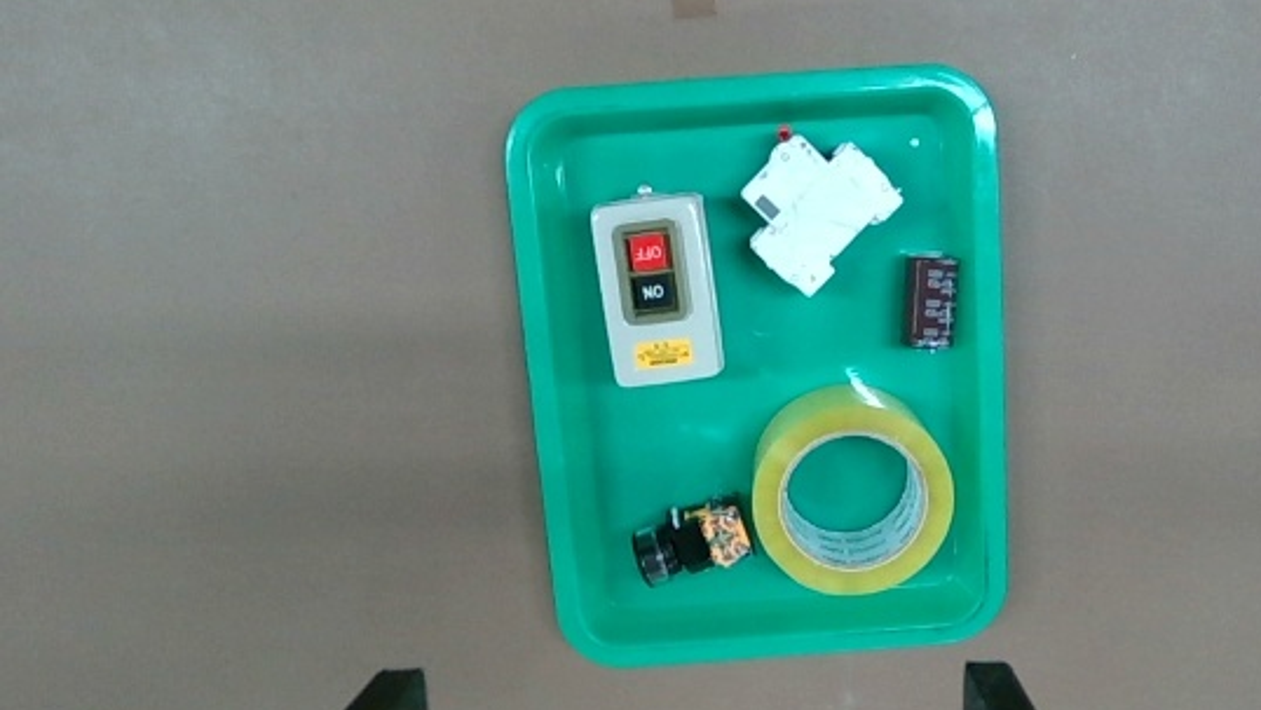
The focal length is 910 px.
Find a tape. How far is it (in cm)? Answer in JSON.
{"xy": [840, 563], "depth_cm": 51.4}
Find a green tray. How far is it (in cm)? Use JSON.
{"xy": [622, 453], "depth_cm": 54.1}
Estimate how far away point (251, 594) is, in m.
0.553
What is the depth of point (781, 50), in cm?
50.2
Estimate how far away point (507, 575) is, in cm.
55.4
